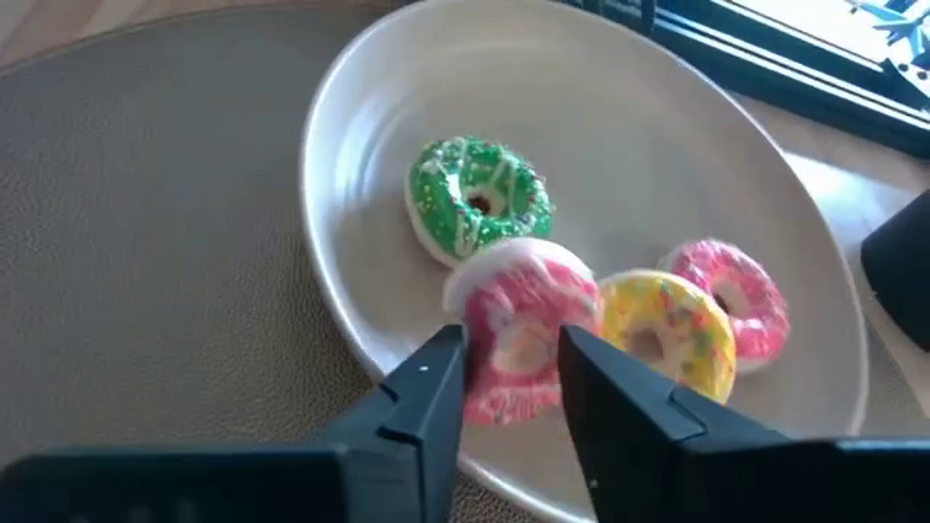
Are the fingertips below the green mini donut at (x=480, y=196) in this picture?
yes
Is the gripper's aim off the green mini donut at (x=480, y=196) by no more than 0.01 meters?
no
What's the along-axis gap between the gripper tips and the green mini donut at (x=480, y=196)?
62 millimeters
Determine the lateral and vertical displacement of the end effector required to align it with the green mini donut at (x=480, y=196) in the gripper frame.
8 millimeters to the left, 21 millimeters up
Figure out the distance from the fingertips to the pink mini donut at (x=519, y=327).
4 millimeters
